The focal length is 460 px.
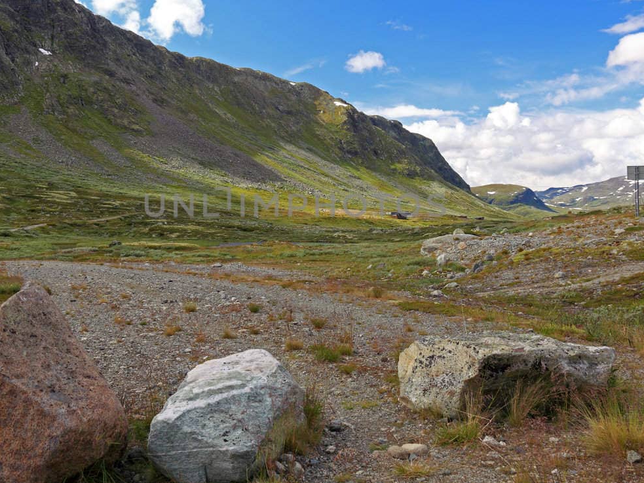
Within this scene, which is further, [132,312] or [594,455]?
[132,312]

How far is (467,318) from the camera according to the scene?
67.2 feet

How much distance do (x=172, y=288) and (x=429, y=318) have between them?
1480 centimetres

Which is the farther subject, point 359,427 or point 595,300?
point 595,300

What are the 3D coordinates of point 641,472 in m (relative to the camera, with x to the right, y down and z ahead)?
(4.52, 3.25, 7.24)

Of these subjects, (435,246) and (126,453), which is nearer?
(126,453)

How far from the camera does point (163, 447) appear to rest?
7.26 meters

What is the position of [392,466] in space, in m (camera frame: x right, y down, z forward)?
(1.10, 3.60, 7.93)

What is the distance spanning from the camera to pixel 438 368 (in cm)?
980

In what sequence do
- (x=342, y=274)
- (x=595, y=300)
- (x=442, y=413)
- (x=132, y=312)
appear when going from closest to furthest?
(x=442, y=413)
(x=132, y=312)
(x=595, y=300)
(x=342, y=274)

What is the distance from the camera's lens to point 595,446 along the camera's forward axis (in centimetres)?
786

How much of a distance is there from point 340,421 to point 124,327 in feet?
34.7

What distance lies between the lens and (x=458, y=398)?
9335 mm

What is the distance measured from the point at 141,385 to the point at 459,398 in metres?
7.27

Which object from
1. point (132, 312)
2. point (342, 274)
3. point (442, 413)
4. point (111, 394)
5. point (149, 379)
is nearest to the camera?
point (111, 394)

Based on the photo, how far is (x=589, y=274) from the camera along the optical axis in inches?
1145

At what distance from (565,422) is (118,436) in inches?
307

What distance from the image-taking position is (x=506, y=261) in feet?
115

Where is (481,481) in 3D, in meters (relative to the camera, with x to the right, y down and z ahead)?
(2.30, 3.48, 7.30)

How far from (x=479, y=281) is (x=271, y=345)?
67.3 feet

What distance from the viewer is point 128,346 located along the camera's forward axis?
1460cm

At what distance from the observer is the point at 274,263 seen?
5014cm

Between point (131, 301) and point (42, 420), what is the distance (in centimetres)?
1678
